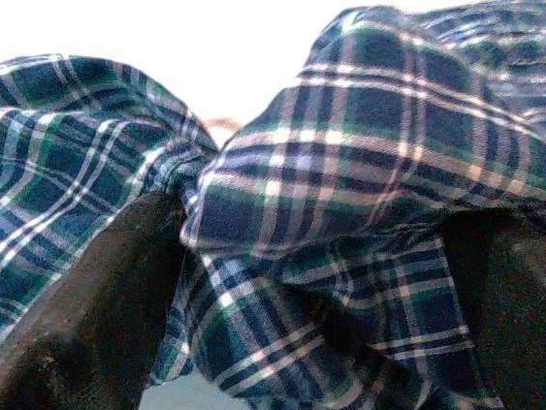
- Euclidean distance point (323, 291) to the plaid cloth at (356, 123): 0.040 metres
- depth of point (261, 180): 0.064 metres
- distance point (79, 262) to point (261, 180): 0.033 metres
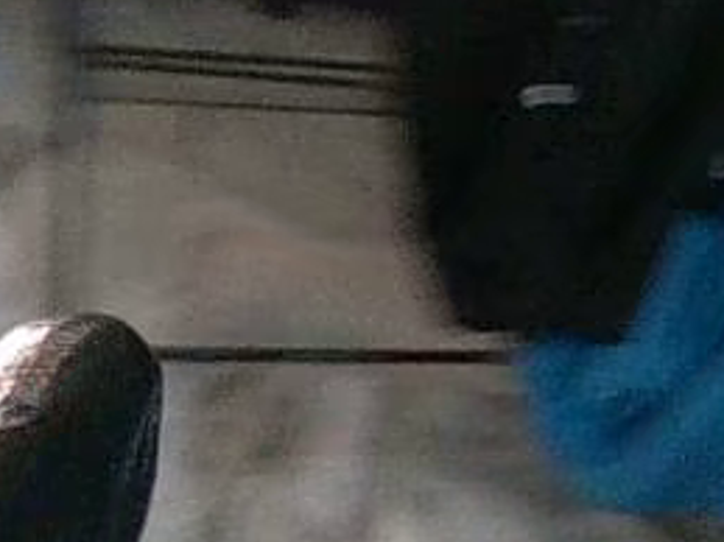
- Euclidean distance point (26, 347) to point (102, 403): 0.008 metres
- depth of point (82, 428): 0.085 metres
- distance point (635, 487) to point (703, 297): 0.195 metres
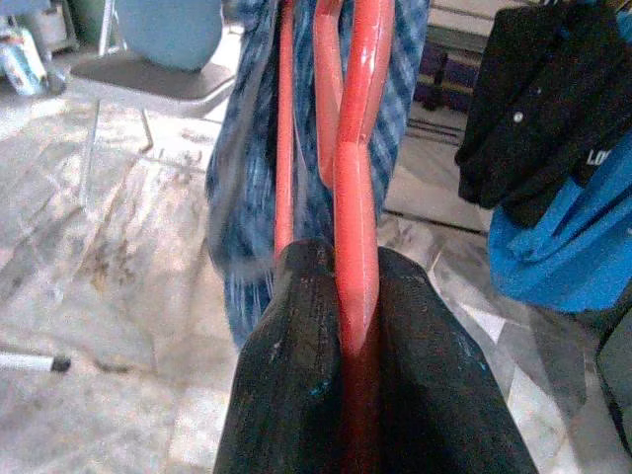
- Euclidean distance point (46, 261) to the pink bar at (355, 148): 1.195 metres
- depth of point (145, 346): 0.910 metres
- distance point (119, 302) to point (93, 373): 0.186 metres
